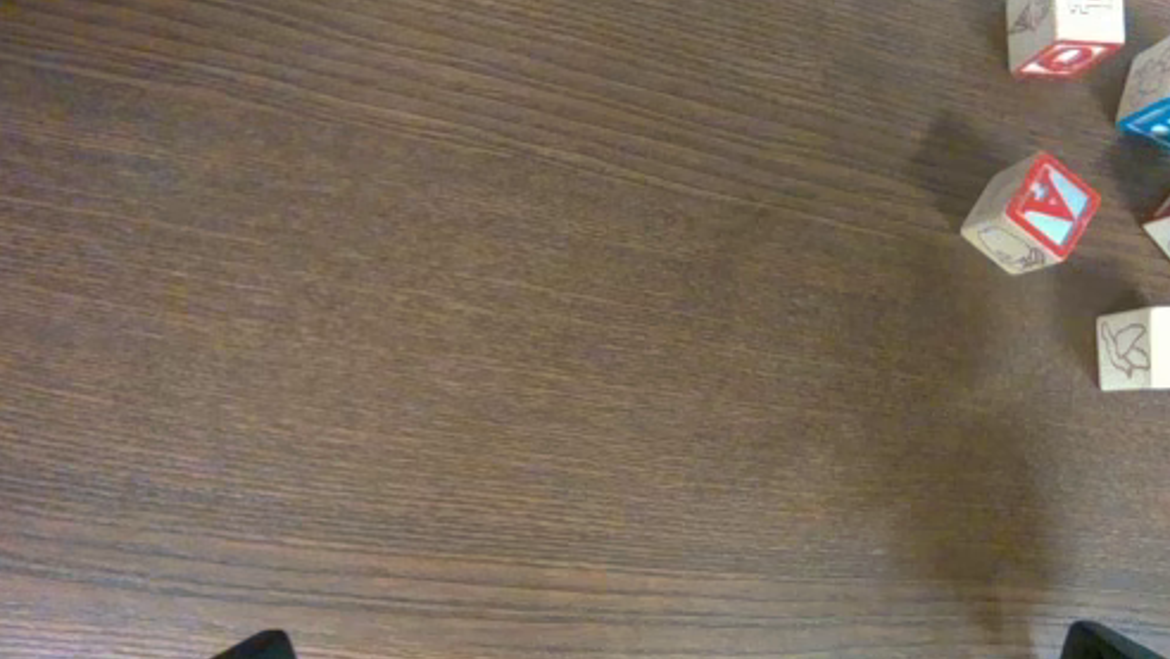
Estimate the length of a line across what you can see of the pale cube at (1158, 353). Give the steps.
True span: about 3.0 cm
Edge pixels: (1156, 307), (1160, 388)
Span in pixels = sqrt((1160 - 1156)^2 + (388 - 307)^2) = 81 px
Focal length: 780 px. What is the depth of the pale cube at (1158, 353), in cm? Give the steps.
Depth = focal length * true span / span in pixels = 780 * 3.0 / 81 = 28.9 cm
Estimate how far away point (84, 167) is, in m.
0.249
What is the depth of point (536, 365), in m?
0.274
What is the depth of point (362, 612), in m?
0.260
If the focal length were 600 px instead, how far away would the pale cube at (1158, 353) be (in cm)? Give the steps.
Depth = focal length * true span / span in pixels = 600 * 3.0 / 81 = 22.2 cm
